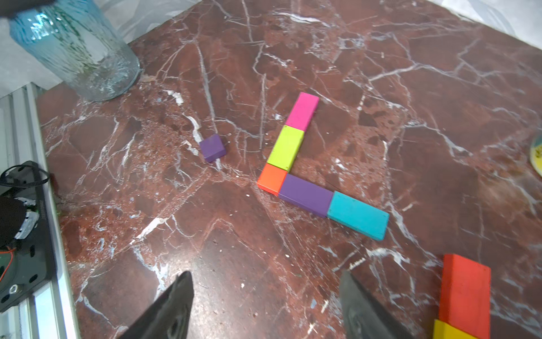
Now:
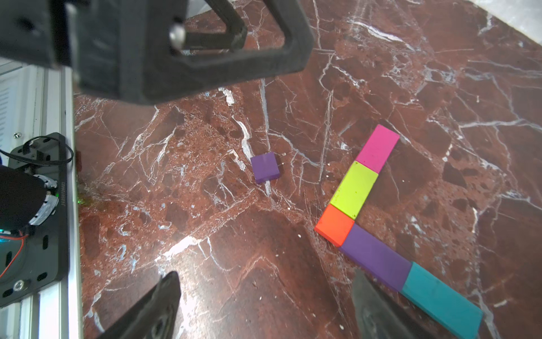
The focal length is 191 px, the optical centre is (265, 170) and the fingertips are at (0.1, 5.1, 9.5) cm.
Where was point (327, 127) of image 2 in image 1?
[263, 105]
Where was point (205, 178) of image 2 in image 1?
[165, 169]
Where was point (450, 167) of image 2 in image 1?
[364, 113]
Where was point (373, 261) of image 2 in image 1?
[304, 198]
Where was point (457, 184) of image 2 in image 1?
[369, 125]
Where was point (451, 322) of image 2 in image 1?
[368, 229]
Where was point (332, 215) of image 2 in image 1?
[270, 172]
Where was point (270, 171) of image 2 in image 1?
[216, 150]
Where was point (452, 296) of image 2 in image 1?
[366, 208]
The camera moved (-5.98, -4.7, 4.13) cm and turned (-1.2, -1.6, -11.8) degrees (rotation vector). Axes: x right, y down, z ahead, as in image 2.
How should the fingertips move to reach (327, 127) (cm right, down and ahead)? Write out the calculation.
In image 1: (263, 105)
Lens distortion: small
With the camera's turn undone = (263, 105) rotated by (1.2, 1.6, 11.8) degrees = (282, 102)
Parallax in x = 282 − 327 = -45 px
Pixels from centre = 282 − 265 = 17 px
Depth = (focal length × move right − pixels from centre × move ahead) / parallax = (191 × (-5.98) − 17 × 4.13) / (-45) = (-1142.18 − 70.21) / (-45) = -1212.39 / (-45) = 26.9 cm
Right of the camera ≈ 8.8 cm
Down from the camera ≈ -5.6 cm
Offset = (right, down, depth) − fingertips = (8.8, -5.6, 26.9) − (0.1, 5.1, 9.5) = (8.7, -10.7, 17.4) cm
Would closing now pinch that exact spot? no
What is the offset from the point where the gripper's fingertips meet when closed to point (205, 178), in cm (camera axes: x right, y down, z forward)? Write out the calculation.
In image 1: (165, 169)
Lens distortion: small
With the camera's turn undone = (165, 169) rotated by (1.2, 1.6, 11.8) degrees = (174, 145)
Parallax in y = 145 − 178 = -33 px
Pixels from centre = 145 − 170 = -25 px
Depth = (focal length × move down − pixels from centre × move ahead) / parallax = (191 × (-4.7) − (-25) × 4.13) / (-33) = (-897.7 − (-103.25)) / (-33) = -794.45 / (-33) = 24.1 cm
Right of the camera = (x − centre x) × depth / focal length = (205 − 265) × 24.1 / 191 = -7.6 cm
Down from the camera = (y − centre y) × depth / focal length = (178 − 170) × 24.1 / 191 = 1.0 cm
Offset = (right, down, depth) − fingertips = (-7.6, 1.0, 24.1) − (0.1, 5.1, 9.5) = (-7.7, -4.1, 14.6) cm
Would closing now pinch that exact spot? no
